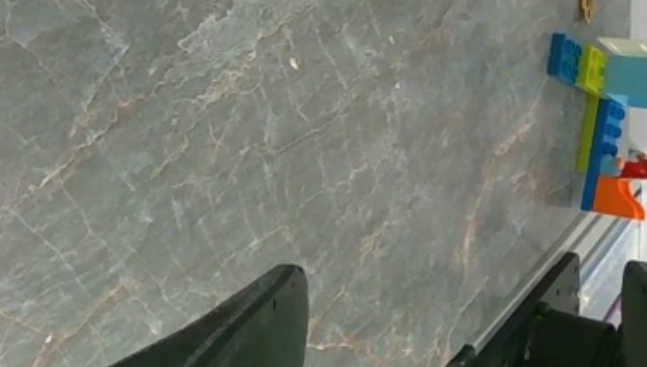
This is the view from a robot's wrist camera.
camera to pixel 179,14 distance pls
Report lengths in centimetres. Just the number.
27.9

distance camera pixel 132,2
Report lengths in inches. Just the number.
10.4

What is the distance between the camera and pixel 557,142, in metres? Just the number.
0.572

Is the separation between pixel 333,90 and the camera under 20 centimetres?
no

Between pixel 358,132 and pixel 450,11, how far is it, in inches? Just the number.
4.0

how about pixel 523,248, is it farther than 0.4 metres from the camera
yes

